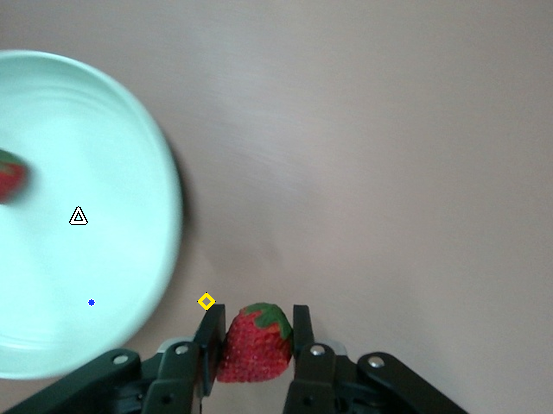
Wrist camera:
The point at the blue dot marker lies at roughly 215 mm from the camera.
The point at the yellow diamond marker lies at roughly 219 mm from the camera.
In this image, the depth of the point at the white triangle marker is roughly 222 mm.
